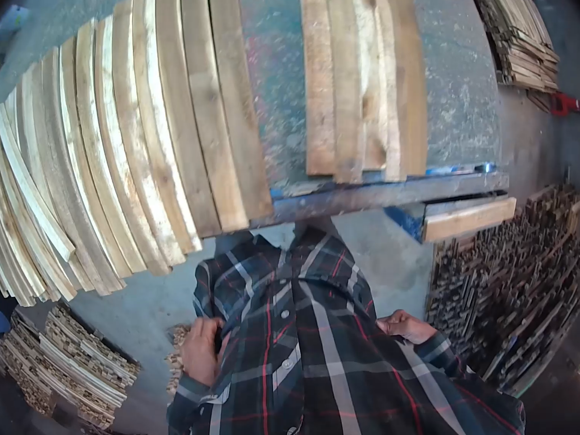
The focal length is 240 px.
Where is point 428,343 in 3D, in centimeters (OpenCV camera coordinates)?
(24.3, 21.6, 31.6)

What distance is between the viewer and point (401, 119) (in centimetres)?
35.2

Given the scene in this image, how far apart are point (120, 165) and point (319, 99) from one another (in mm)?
349

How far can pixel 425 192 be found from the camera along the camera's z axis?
1.426ft

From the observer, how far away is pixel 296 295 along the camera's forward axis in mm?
320

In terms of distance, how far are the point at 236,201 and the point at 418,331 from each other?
37.9cm

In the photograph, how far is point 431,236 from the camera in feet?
1.546

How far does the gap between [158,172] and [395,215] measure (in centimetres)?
56.5

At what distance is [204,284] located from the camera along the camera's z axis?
466mm

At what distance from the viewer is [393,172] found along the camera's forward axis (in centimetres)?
38.3

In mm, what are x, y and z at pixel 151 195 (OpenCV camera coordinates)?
(-235, -41, 349)

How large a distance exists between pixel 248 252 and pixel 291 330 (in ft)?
1.037

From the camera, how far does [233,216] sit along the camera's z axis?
1.252 feet

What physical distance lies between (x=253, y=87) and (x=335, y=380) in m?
0.403

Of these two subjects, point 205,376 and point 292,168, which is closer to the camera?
point 205,376

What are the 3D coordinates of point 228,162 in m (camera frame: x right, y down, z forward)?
(-0.096, -0.087, 0.352)

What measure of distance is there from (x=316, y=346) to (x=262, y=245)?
351 millimetres

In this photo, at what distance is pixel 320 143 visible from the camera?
359 millimetres

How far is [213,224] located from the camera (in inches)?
15.14

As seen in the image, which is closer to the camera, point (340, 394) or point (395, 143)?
point (340, 394)

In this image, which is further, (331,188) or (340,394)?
(331,188)

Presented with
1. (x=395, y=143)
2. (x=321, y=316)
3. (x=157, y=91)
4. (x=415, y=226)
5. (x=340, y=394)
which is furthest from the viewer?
(x=415, y=226)

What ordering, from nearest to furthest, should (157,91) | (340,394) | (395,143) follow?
(340,394) → (157,91) → (395,143)
